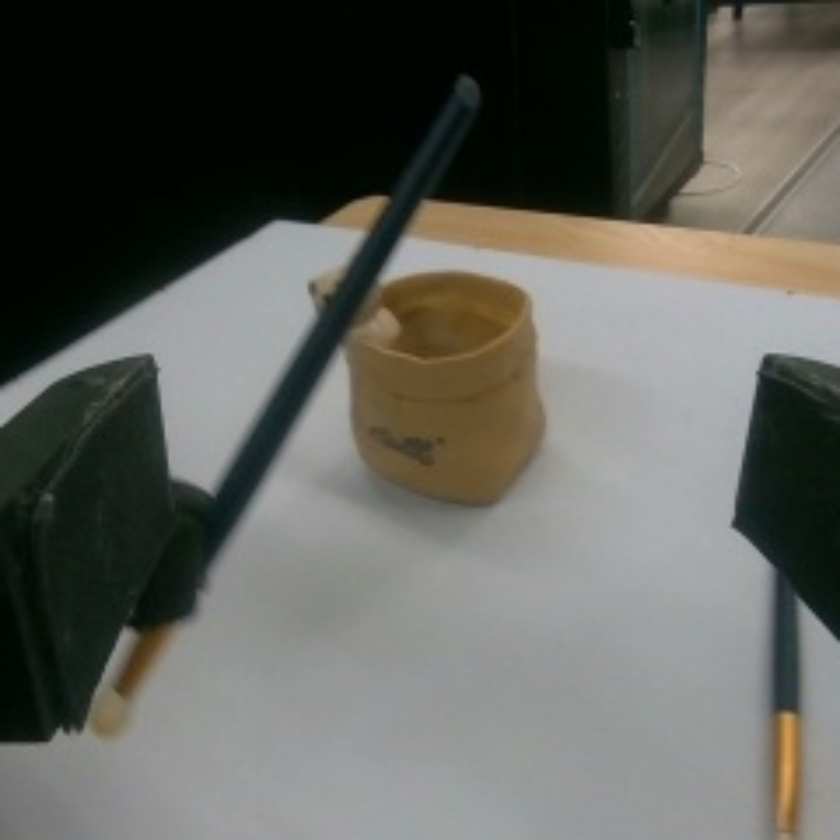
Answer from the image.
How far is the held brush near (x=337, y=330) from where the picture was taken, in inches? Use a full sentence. The range from the camera to the held brush near (x=337, y=330) is 5.8 in.
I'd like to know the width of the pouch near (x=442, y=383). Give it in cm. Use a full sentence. For the pouch near (x=442, y=383), the width is 7.6 cm.
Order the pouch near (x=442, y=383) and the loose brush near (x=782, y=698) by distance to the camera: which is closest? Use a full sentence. Between the pouch near (x=442, y=383) and the loose brush near (x=782, y=698), the one closer to the camera is the loose brush.
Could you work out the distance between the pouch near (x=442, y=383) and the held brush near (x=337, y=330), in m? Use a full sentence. The pouch near (x=442, y=383) and the held brush near (x=337, y=330) sit about 0.141 m from each other.
